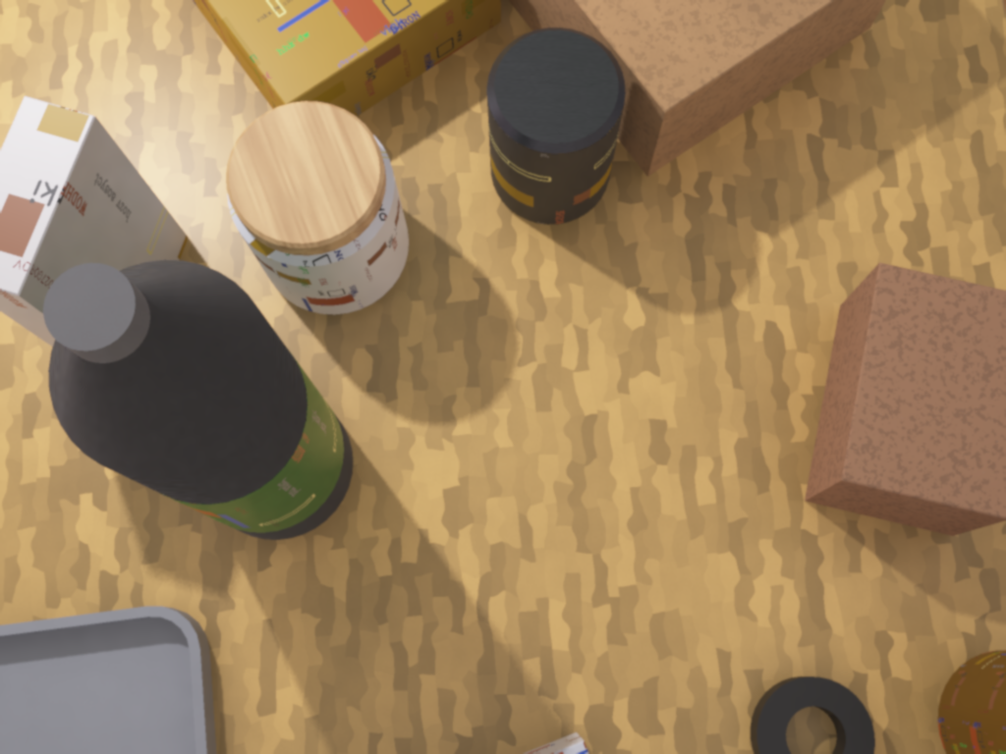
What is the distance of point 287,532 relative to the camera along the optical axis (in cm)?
64.6

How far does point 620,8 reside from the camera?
0.650 metres

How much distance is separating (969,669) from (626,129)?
363 mm

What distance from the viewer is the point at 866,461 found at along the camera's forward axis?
1.956 feet

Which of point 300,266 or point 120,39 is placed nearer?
point 300,266

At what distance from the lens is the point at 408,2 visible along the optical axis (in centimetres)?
68.2

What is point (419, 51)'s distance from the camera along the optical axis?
712 mm

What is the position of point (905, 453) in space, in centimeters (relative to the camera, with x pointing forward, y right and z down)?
(59.7, 20.7, 3.9)

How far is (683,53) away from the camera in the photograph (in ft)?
2.111

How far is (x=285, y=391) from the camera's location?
1.572 feet

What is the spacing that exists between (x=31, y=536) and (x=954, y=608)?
52.9cm

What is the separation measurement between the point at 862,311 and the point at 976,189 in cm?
14.7

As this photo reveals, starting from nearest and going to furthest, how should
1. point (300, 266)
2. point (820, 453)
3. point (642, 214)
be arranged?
point (300, 266), point (820, 453), point (642, 214)

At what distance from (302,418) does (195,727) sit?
215mm

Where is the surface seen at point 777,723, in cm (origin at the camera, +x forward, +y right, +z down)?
(62.4, 14.8, 18.6)

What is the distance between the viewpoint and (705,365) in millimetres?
691
